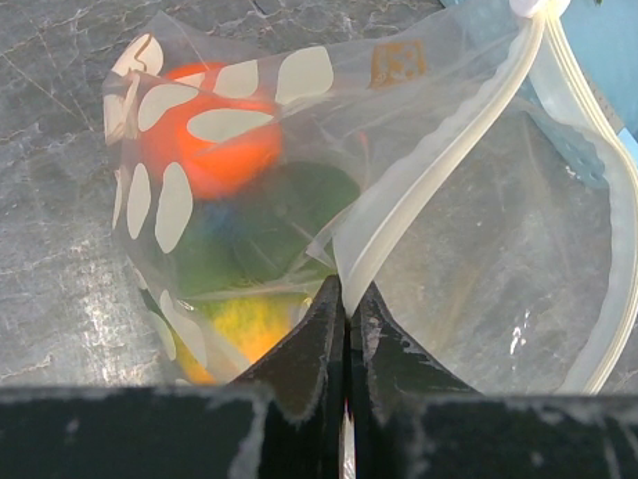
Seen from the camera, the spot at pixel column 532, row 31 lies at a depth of 13.5 centimeters.
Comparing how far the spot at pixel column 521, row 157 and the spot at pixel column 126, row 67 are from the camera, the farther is the spot at pixel column 521, row 157.
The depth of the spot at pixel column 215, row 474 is 3.2 centimeters.
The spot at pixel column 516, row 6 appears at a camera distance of 13.9 centimeters.
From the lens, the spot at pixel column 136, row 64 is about 31.4 centimeters away.
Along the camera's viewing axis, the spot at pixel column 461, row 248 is 38.4 centimeters out.
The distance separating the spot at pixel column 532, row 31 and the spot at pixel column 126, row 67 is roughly 25.0 centimeters.
